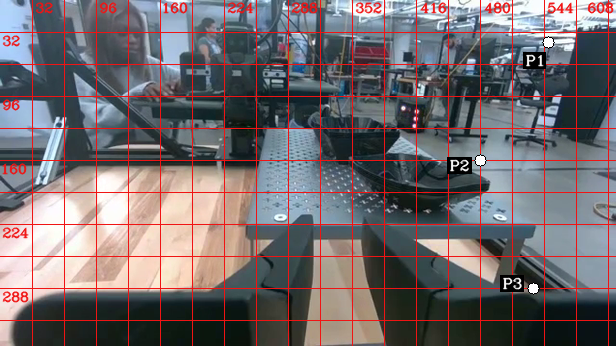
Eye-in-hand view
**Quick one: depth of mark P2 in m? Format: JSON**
{"value_m": 3.93}

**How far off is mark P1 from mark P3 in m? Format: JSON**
{"value_m": 5.73}

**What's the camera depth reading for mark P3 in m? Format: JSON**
{"value_m": 0.38}

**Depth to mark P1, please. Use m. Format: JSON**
{"value_m": 4.59}

